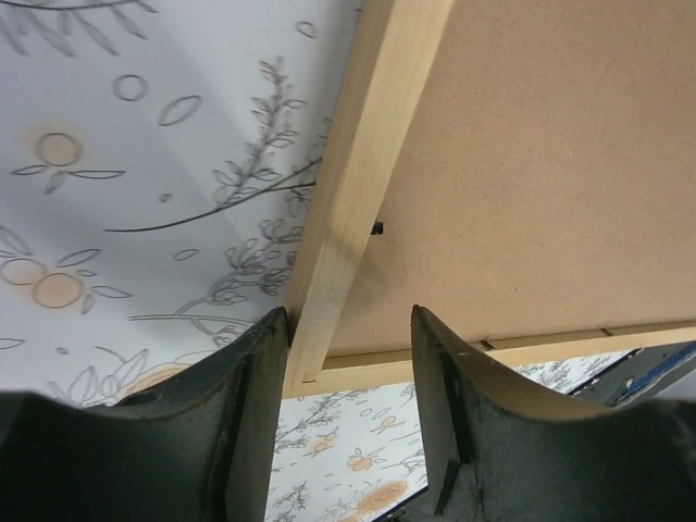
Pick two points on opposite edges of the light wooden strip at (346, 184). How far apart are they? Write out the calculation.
Physical span ~ 1.9 cm
Opposite edges: (320, 176), (382, 197)
Apparent span = sqrt((382 - 320)**2 + (197 - 176)**2) = 65 px
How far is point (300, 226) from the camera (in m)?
0.137
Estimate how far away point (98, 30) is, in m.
0.088
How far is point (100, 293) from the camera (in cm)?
12.4
